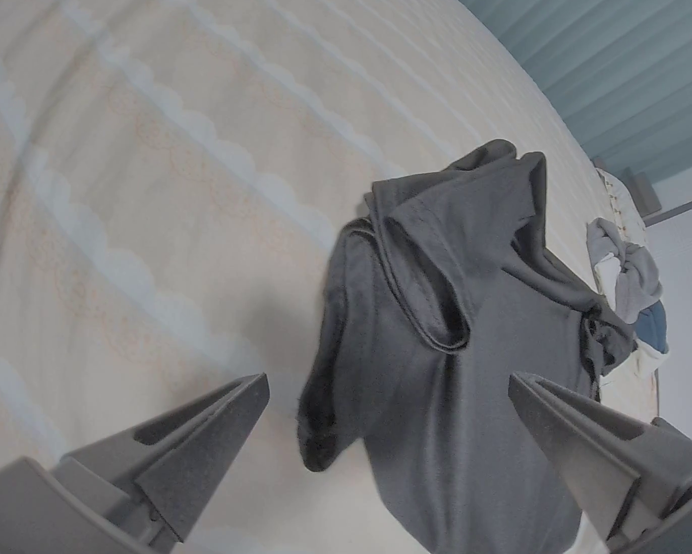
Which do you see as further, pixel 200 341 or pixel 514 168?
pixel 514 168

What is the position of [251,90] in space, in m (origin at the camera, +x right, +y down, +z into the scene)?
(-0.063, -0.113, 0.137)

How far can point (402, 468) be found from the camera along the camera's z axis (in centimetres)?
11.7

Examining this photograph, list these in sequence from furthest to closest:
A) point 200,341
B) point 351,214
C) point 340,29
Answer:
point 340,29 > point 351,214 > point 200,341

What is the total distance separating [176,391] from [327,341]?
0.07 m

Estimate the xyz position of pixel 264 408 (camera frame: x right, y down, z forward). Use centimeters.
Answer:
(-3.4, 5.3, 10.0)

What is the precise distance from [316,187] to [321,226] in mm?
24

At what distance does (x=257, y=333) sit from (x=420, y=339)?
85 mm

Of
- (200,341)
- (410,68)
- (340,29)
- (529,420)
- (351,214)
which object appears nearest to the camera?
(529,420)

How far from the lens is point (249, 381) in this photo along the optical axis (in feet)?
0.30

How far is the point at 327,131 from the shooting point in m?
0.15

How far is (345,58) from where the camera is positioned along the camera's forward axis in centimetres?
18.3

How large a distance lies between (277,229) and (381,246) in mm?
54

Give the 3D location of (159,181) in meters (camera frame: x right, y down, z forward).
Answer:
(-0.089, -0.042, 0.106)

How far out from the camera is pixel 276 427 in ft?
0.34

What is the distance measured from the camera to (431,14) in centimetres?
34.3

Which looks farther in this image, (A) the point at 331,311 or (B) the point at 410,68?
(B) the point at 410,68

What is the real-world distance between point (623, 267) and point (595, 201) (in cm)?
39.4

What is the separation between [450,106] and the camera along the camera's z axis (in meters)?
0.24

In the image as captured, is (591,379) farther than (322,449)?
Yes

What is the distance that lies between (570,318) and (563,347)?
0.05 metres

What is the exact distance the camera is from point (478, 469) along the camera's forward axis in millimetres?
136

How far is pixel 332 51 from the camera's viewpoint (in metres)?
0.18
